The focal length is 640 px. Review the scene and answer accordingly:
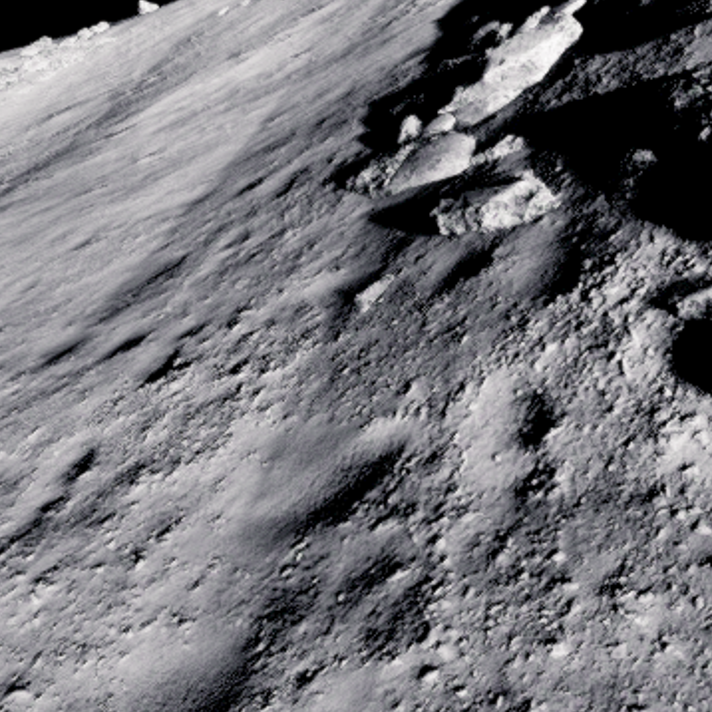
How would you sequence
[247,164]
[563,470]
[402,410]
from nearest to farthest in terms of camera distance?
1. [563,470]
2. [402,410]
3. [247,164]

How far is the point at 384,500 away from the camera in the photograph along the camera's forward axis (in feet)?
14.3

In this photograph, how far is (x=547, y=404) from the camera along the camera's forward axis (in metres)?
4.27

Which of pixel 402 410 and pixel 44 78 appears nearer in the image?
pixel 402 410

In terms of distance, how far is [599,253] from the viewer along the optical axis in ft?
16.4

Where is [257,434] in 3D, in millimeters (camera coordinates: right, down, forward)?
(-843, 679, 5459)

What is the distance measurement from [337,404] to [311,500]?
94 cm

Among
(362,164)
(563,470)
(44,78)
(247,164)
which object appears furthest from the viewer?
(44,78)

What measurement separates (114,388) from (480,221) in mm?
4128

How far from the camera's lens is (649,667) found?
2.88m

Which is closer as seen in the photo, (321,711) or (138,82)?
(321,711)

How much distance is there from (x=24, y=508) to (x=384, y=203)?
17.0 feet

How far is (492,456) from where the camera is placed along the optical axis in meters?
4.21

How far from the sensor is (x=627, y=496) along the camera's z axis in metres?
3.67

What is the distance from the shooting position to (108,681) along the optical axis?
395 centimetres

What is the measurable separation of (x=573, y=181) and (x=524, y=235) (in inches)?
31.7

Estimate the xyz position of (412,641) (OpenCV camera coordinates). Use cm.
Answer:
(31, 156, 344)

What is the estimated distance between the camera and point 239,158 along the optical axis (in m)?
12.4

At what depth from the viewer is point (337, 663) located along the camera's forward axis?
3.50 meters

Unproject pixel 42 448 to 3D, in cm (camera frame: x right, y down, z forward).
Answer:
(-311, 92, 630)

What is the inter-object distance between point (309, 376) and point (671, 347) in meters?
3.01

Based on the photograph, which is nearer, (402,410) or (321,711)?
(321,711)

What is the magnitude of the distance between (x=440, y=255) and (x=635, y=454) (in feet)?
9.97
